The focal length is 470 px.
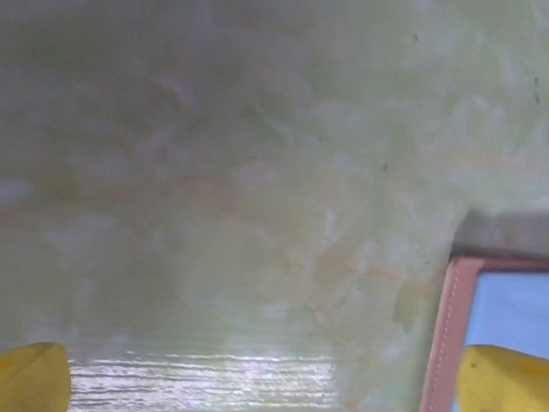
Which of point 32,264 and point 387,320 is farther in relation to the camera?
point 387,320

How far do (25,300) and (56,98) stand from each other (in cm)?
5.8

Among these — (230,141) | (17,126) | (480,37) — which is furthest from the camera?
(480,37)

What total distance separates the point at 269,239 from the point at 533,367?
0.09 m

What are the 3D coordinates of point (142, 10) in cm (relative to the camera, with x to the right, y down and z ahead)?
(-3.8, -5.6, 13.0)

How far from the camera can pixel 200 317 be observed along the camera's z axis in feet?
0.50

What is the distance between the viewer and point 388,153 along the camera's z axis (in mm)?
170

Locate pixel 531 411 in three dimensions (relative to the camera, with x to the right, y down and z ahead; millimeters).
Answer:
(39, 31, 72)

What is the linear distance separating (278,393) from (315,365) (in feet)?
0.06

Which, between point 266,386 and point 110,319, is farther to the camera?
point 266,386

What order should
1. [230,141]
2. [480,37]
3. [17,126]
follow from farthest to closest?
[480,37] > [230,141] > [17,126]

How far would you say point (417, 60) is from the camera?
0.17 m

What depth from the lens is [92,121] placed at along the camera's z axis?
13.0cm

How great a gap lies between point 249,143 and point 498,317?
12.6cm

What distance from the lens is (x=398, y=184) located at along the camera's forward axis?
0.17m

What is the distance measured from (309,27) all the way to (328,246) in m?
0.07

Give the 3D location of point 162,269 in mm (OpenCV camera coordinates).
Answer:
(-35, 20, 145)

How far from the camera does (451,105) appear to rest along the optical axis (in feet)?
0.58

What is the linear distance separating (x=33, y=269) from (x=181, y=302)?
45mm

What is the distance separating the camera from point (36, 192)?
127mm

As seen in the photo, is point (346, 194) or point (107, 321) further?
point (346, 194)

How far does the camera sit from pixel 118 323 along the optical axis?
0.465ft

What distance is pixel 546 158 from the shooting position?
0.662 ft
